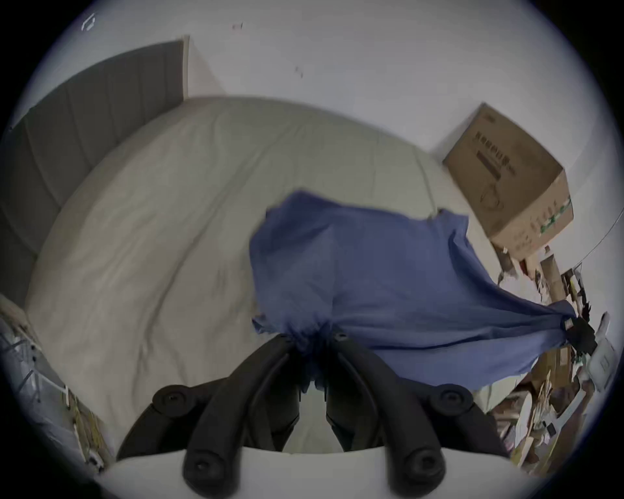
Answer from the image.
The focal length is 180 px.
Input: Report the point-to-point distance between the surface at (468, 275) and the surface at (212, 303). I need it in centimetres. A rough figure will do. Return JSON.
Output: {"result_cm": 51}
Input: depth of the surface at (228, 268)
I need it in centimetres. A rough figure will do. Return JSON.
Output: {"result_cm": 24}
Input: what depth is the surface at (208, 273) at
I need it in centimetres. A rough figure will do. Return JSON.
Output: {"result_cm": 23}
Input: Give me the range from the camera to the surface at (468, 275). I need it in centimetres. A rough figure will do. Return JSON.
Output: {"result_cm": 34}
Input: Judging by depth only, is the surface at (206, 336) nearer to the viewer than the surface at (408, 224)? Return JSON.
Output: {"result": true}
